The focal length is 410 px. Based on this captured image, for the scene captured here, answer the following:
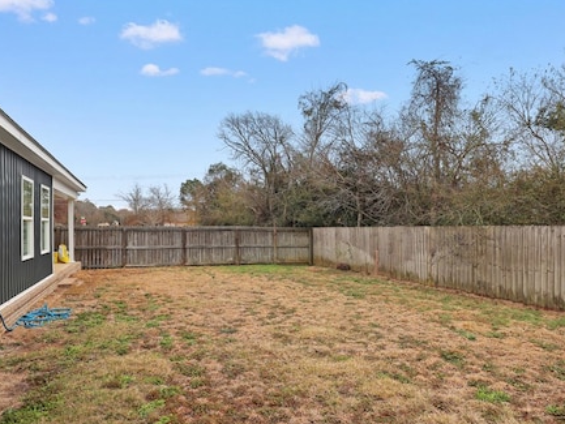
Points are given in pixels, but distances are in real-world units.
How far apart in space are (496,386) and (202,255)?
12753mm

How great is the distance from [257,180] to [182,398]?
17834mm

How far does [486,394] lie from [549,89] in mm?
7721

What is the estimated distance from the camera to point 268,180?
20.5 metres

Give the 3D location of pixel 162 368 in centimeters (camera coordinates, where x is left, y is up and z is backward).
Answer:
(112, -147, -378)

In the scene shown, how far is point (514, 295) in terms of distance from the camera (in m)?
7.48

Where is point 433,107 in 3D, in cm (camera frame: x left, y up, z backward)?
(-477, 326, -1282)

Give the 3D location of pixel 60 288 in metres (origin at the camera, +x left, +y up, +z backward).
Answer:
(4.87, -1.71, -9.03)

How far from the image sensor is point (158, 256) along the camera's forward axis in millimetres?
14623

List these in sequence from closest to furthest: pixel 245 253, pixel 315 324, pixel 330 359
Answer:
pixel 330 359 → pixel 315 324 → pixel 245 253

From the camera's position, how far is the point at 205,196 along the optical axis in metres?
26.4

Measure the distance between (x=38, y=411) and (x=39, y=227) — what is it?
6.01 m

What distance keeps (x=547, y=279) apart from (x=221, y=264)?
10.8 meters

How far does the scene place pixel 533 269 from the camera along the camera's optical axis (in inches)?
281

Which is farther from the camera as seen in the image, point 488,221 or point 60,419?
point 488,221

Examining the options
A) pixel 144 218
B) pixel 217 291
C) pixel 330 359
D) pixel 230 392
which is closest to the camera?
pixel 230 392

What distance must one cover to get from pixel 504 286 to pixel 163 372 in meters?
6.76

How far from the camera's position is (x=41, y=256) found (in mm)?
7996

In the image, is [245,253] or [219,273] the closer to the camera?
[219,273]

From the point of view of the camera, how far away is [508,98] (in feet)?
32.0

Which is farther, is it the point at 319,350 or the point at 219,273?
the point at 219,273

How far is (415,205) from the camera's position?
1286 cm

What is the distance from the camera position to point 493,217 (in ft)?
28.6
